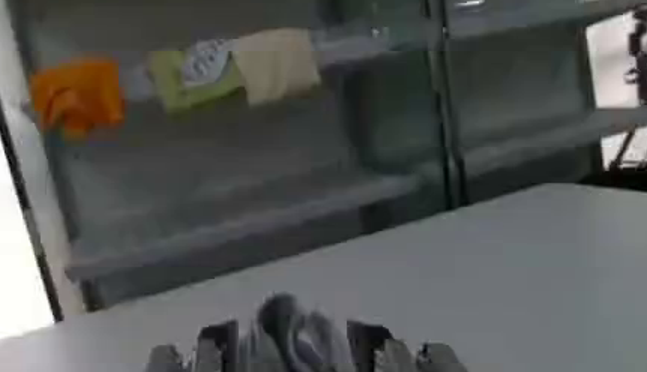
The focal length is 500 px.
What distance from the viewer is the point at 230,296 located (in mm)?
546

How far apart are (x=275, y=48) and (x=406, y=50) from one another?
33.3cm

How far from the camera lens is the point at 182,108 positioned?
107.9 cm

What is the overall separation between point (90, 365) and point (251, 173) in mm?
1128

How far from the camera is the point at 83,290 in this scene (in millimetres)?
1338

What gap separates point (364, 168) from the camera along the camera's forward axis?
157.0 cm

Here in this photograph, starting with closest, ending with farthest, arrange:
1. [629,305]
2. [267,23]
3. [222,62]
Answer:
1. [629,305]
2. [222,62]
3. [267,23]

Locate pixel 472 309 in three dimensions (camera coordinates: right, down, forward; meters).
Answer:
(0.123, 0.105, 0.429)

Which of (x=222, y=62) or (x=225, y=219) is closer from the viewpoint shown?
(x=222, y=62)

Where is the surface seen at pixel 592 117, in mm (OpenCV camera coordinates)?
(902, -228, 1807)

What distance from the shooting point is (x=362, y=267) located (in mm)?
573

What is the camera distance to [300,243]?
5.228 feet

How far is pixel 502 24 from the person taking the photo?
1.429 m

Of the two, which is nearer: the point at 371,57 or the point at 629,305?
the point at 629,305

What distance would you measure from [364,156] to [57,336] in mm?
1213

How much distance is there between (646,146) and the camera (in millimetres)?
2049

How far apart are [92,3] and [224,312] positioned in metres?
1.191

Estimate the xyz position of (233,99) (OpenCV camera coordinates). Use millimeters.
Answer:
(-211, -199, 1142)

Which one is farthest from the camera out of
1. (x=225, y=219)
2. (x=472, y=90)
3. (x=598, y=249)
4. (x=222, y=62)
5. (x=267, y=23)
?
(x=472, y=90)

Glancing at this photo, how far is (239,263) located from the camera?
152.1 centimetres

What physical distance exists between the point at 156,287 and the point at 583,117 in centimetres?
153.8

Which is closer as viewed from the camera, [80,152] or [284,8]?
[80,152]

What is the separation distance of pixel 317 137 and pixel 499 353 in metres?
1.294
